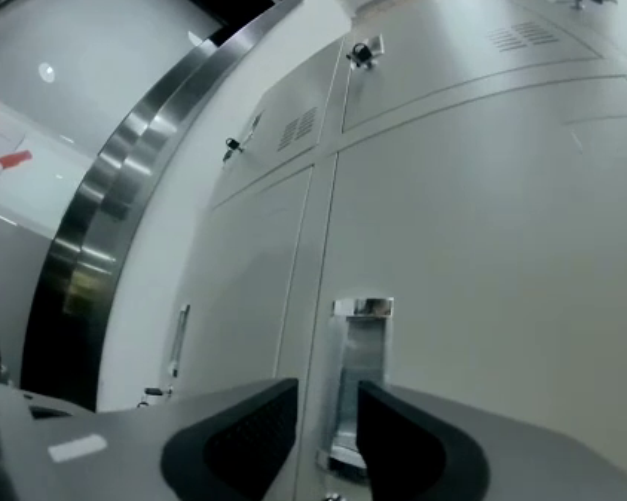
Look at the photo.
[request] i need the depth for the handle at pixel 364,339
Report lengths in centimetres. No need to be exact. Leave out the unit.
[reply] 13
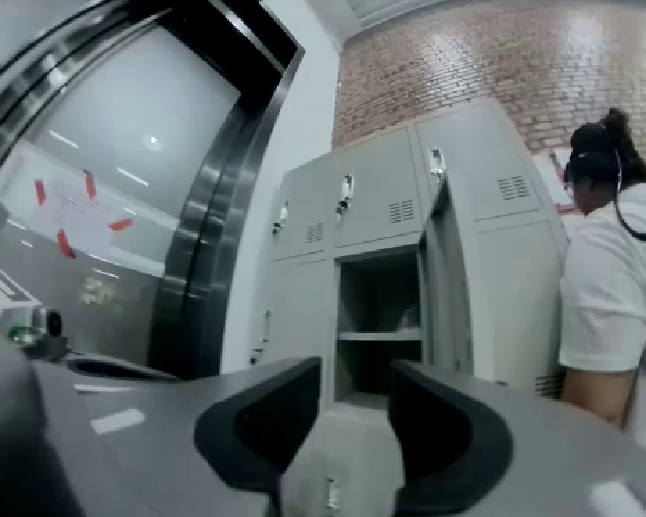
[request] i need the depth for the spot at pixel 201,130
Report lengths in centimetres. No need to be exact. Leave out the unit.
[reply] 84
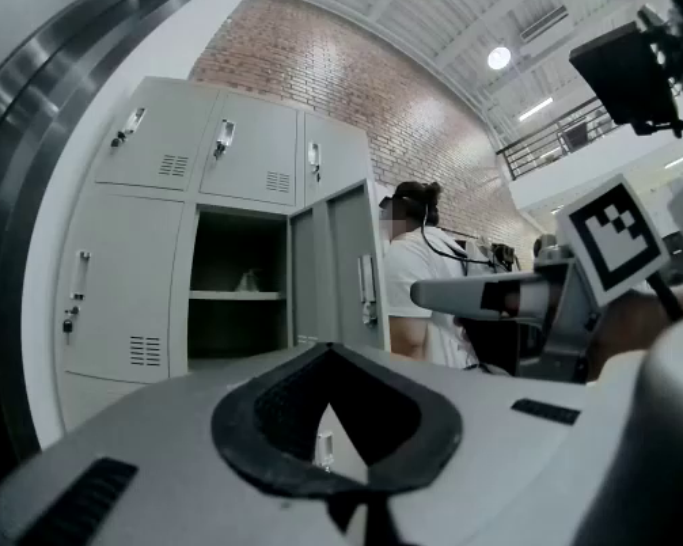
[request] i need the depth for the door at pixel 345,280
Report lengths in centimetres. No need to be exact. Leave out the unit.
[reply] 43
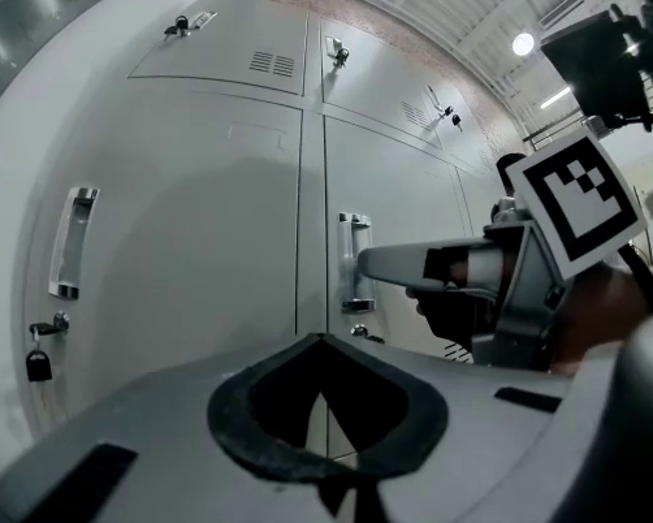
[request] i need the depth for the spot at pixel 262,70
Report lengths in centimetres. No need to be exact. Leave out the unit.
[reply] 21
